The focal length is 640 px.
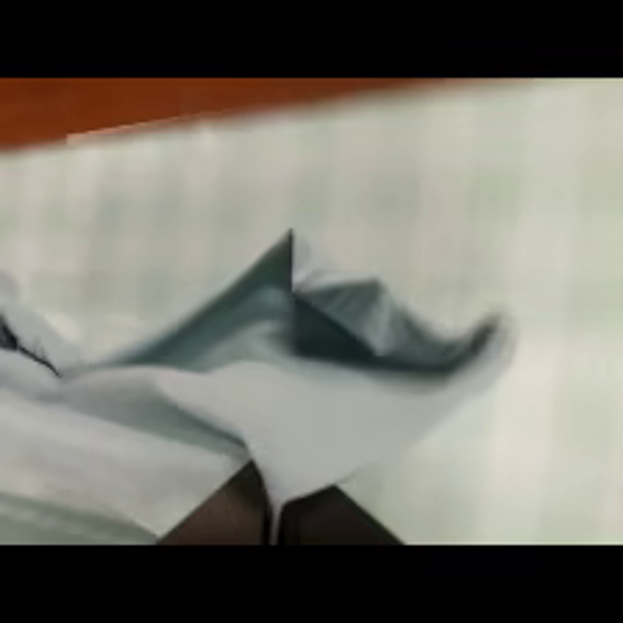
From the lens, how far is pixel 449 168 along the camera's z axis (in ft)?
1.606

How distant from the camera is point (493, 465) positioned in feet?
1.512

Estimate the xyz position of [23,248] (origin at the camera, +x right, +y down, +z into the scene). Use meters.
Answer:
(-0.274, -0.108, 0.708)

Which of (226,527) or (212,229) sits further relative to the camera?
(212,229)

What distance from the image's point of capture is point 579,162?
0.446 metres

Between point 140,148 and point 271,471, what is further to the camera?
point 140,148

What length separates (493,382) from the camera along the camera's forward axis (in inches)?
18.23

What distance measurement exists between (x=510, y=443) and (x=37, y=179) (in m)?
0.562

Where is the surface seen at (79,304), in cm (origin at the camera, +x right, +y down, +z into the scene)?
(-19.8, -4.3, 65.9)

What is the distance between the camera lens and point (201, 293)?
0.589m

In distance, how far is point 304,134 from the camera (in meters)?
0.552

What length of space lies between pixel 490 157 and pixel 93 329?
40.3 cm

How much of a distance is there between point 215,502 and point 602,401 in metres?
0.365

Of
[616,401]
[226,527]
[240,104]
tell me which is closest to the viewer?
[226,527]

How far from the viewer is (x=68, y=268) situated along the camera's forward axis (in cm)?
67.2

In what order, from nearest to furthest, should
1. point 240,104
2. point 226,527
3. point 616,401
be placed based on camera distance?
1. point 226,527
2. point 616,401
3. point 240,104

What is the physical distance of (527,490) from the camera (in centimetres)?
45.0

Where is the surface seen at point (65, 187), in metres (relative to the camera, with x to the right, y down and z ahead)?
(-0.221, -0.171, 0.688)

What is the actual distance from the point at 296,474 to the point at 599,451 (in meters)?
0.332

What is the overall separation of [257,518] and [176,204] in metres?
0.502

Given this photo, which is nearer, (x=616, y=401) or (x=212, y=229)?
(x=616, y=401)

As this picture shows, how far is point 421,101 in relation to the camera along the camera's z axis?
0.505 meters

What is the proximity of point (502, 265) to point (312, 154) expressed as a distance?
7.37 inches
